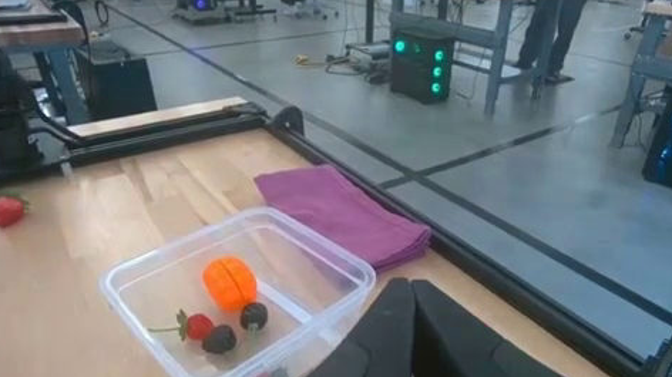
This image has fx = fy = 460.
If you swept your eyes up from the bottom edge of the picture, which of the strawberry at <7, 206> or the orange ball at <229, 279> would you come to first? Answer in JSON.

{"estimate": "the orange ball"}

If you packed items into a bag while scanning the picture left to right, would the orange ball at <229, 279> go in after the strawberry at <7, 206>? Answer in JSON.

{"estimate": "yes"}

